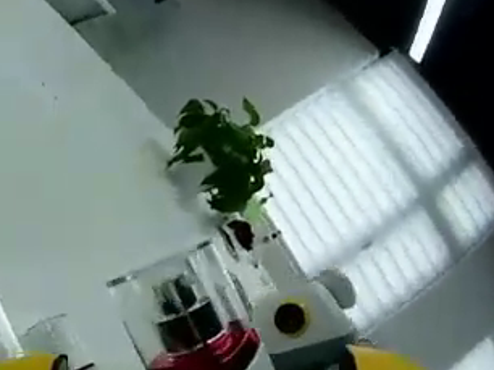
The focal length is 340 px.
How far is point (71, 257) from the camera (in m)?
0.31
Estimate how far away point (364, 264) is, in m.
2.29
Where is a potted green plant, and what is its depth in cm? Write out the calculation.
Pixel: (220, 142)
Opposite edges: (182, 107), (264, 186)
Apparent size = √((264 - 182)² + (186 - 107)²) = 114 px
True size ≈ 36.1 cm
Depth = focal length · true size / apparent size = 340 · 36.1 / 114 = 107.7 cm
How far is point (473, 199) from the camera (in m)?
2.15
